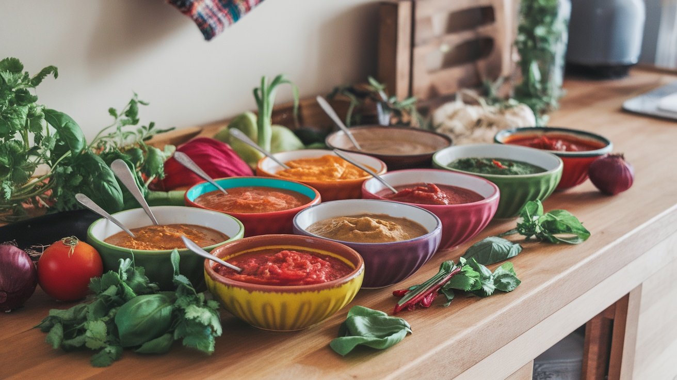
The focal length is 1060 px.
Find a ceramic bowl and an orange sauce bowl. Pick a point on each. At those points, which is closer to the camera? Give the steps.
Ceramic bowl: at (285, 297), depth: about 89.1 cm
Orange sauce bowl: at (322, 186), depth: about 114.6 cm
Compare the depths: 89.1 < 114.6
Closer: ceramic bowl
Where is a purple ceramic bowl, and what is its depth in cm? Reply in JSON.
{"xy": [381, 253], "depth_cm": 97.4}
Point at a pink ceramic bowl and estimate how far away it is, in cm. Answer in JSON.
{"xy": [447, 213], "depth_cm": 107.1}
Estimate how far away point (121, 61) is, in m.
1.30
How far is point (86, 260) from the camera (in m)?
0.96
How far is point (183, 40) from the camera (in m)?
1.37
